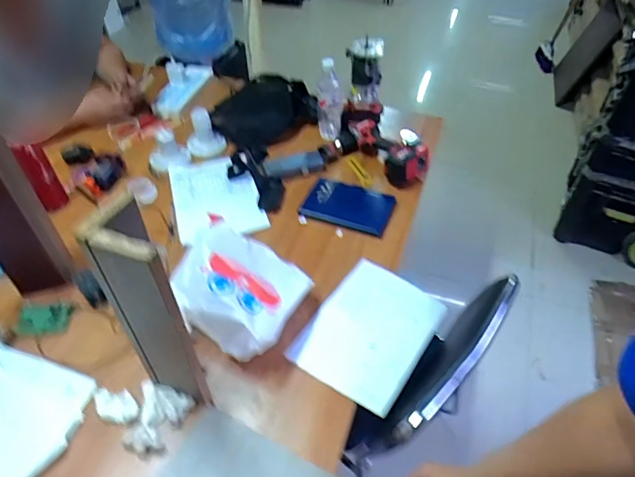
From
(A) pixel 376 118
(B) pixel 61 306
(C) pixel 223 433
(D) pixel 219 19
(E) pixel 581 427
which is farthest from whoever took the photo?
(D) pixel 219 19

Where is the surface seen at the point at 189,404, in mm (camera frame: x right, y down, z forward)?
(-215, 279, 769)

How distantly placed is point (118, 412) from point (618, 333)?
5.346 ft

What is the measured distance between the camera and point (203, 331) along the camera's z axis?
88.2 centimetres

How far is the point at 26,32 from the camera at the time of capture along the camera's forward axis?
4.850ft

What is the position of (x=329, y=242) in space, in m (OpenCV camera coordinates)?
(0.028, 0.011, 1.076)

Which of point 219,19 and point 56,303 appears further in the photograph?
point 219,19

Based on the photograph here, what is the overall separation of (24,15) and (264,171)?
96.3 centimetres

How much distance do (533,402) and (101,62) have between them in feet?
5.942

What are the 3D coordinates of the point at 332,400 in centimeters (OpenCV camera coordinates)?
(2.6, 28.8, 80.4)

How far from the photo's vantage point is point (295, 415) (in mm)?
796

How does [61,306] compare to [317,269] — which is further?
[317,269]

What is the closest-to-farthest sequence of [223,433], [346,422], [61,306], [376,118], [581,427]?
[581,427] < [223,433] < [346,422] < [61,306] < [376,118]

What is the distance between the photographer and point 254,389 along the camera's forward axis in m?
0.800

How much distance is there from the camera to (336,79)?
1.183 meters

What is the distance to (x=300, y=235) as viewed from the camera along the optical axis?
1.071m

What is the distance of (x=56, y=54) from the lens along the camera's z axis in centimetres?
151.5

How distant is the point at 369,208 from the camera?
108.9 cm

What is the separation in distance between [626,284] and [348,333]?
4.953 feet

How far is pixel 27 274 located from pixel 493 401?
1.394m

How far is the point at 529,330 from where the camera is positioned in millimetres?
1650

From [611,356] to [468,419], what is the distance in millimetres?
529

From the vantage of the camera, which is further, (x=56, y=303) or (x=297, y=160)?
(x=297, y=160)
